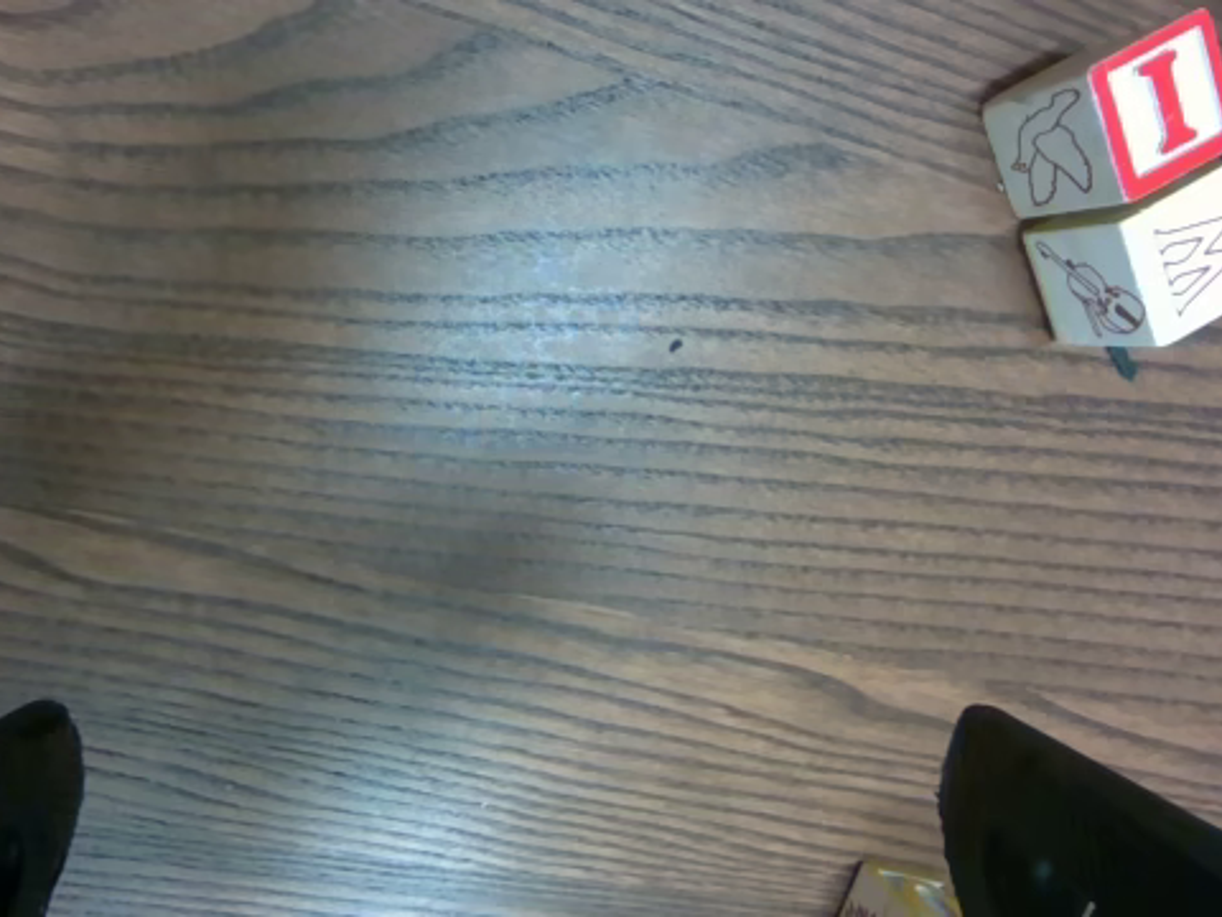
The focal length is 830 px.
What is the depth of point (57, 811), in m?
0.070
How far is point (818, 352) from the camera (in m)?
0.200
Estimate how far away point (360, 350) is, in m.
0.182
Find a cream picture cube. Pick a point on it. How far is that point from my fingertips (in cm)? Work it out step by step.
Where the fingertips would meet: pixel (492, 754), depth ≈ 9.5 cm
Cream picture cube: pixel (1146, 255), depth ≈ 17.6 cm
Ahead = object depth − fingertip depth = 17.6 − 9.5 = 8.1 cm
Right of the fingertips ≈ 14.0 cm
Down from the fingertips ≈ -7.8 cm
Total distance = √(ahead² + right² + down²) = √(8.1² + 14.0² + (-7.8)²) = 18.0 cm
